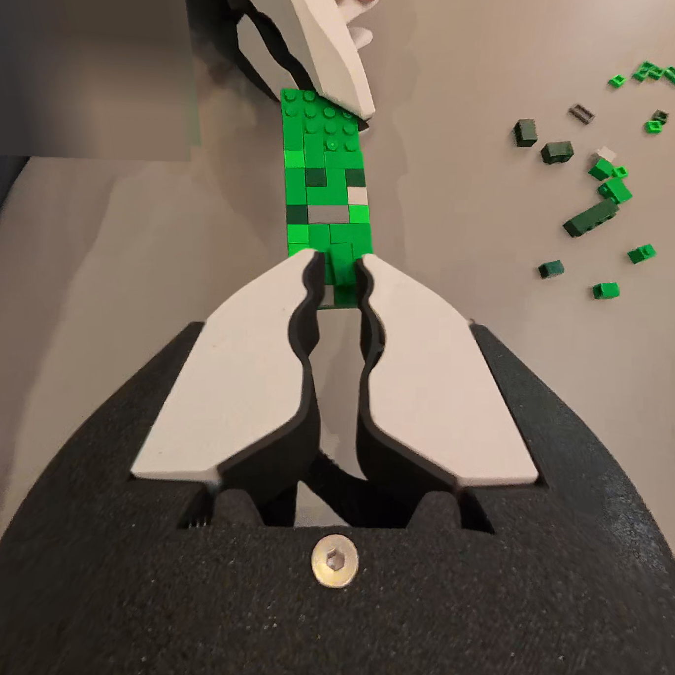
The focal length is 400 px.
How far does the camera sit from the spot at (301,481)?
8.7 inches
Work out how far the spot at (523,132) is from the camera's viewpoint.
9.5 inches
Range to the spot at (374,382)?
3.2 inches
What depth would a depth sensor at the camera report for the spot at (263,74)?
7.3 inches
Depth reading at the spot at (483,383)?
3.2 inches
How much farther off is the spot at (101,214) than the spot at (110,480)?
6.9 inches
